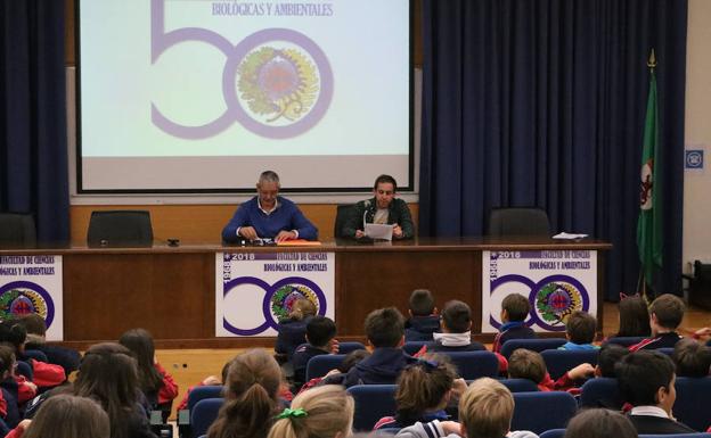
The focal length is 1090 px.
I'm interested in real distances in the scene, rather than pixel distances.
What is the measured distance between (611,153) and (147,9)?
429cm

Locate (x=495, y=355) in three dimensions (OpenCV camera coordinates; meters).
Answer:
(0.63, 0.62, 4.89)

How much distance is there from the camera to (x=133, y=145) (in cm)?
926

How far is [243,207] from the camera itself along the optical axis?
27.1 feet

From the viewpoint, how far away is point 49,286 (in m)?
7.38

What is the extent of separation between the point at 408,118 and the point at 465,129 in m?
0.51

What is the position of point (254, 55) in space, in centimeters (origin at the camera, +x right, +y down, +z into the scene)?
(-87, -141, 937)

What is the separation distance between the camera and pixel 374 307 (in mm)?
7711

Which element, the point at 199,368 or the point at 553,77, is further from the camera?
the point at 553,77

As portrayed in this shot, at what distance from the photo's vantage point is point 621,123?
9.84 meters

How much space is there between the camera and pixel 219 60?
933cm

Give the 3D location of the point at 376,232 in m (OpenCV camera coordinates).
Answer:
(0.15, 0.10, 7.97)

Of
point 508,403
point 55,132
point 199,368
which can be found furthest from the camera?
point 55,132

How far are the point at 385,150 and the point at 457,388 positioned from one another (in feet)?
18.8

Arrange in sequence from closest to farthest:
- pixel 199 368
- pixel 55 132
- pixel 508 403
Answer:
pixel 508 403 < pixel 199 368 < pixel 55 132

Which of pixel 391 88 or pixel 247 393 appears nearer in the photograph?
pixel 247 393

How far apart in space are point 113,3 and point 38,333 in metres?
4.37

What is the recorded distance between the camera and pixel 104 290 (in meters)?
7.49

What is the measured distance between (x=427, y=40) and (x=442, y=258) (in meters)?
2.45

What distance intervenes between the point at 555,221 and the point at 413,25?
2159mm

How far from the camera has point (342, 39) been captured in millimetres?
9414

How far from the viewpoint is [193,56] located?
30.5ft

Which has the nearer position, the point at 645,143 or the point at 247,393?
the point at 247,393
